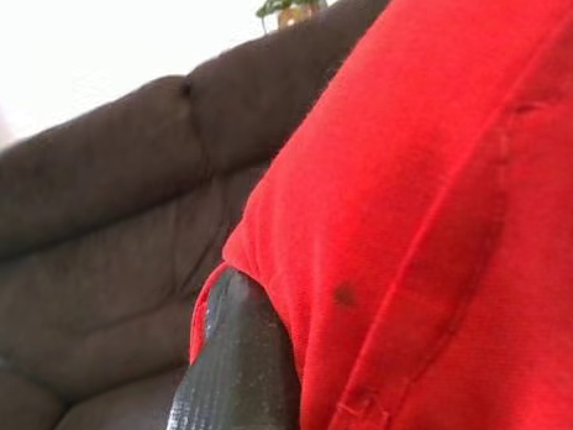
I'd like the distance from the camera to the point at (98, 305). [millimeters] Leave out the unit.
974
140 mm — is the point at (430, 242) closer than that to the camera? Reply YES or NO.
YES.
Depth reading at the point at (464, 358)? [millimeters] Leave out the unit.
56
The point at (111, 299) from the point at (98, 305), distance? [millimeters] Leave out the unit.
32
